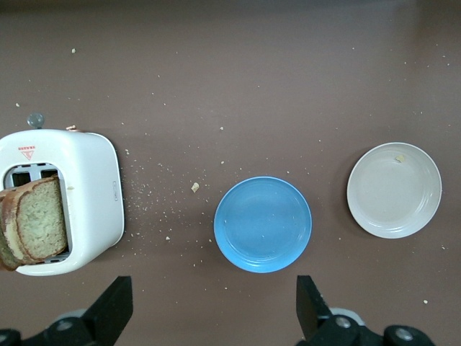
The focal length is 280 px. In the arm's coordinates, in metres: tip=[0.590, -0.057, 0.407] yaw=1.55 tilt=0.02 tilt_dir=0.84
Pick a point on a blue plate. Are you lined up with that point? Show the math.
Blue plate: at (263, 219)
Going straight down, the gripper lands at: (225, 186)
Error right in the image ≈ 0.077 m
Error up in the image ≈ -0.069 m
Image right, in the arm's axes = (cos(yaw), sin(yaw)) = (cos(1.55), sin(1.55)) = (0.021, 1.000)
Image up, in the arm's axes = (-sin(yaw), cos(yaw)) = (-1.000, 0.021)
Move = error right * image right + error up * image up = 0.077 * (0.021, 1.000) + (-0.069) * (-1.000, 0.021) = (0.071, 0.076) m
Goal = tip + move = (0.590, -0.057) + (0.071, 0.076) = (0.661, 0.019) m
Length of the move = sqrt(0.071^2 + 0.076^2) = 0.104 m
Lined up (within 0.02 m)? 0.104 >= 0.02, so no
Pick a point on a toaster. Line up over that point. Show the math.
Toaster: at (82, 158)
Going straight down, the gripper lands at: (225, 186)
Error right in the image ≈ -0.215 m
Error up in the image ≈ 0.067 m
Image right, in the arm's axes = (cos(yaw), sin(yaw)) = (cos(1.55), sin(1.55)) = (0.021, 1.000)
Image up, in the arm's axes = (-sin(yaw), cos(yaw)) = (-1.000, 0.021)
Move = error right * image right + error up * image up = -0.215 * (0.021, 1.000) + 0.067 * (-1.000, 0.021) = (-0.072, -0.214) m
Goal = tip + move = (0.590, -0.057) + (-0.072, -0.214) = (0.518, -0.271) m
Length of the move = sqrt((-0.072)^2 + (-0.214)^2) = 0.226 m
Lined up before moving (within 0.02 m)? 0.226 >= 0.02, so no
